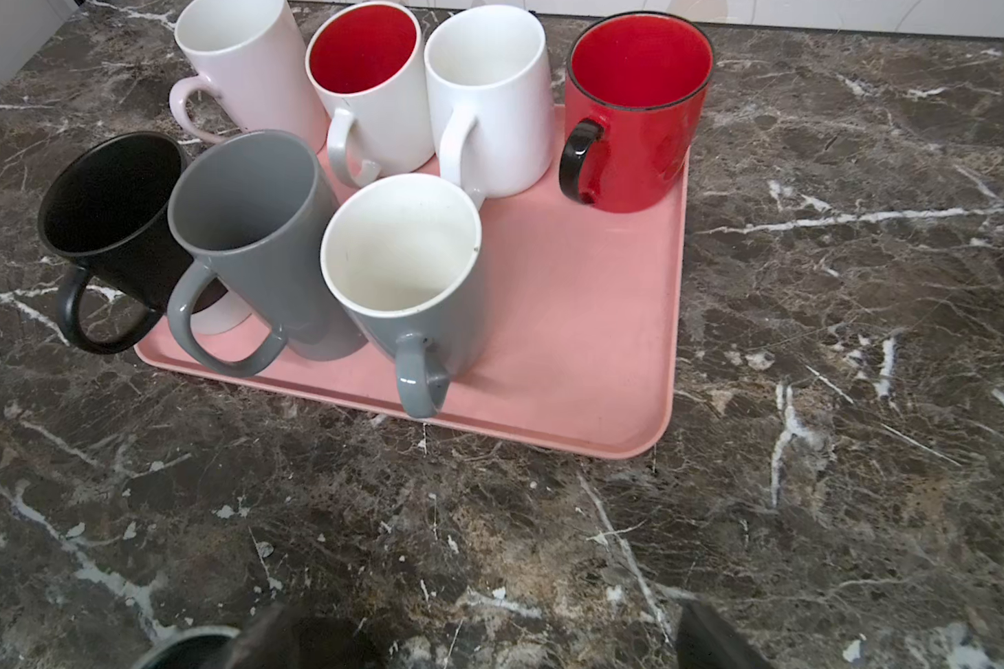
1. From the camera's view, which of the two is not the rightmost: the handle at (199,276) or the red mug?
the handle
2. In an unaltered print of this photo, which half, left or right, should you tell a friend to check for the handle?
left
3. If the photo is cropped starting at the upper edge, would the handle be removed before the red mug?
no
